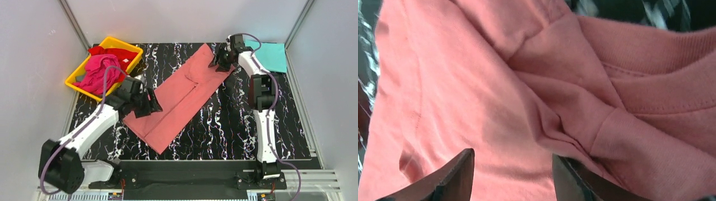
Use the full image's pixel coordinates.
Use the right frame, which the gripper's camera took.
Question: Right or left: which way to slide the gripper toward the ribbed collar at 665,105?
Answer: right

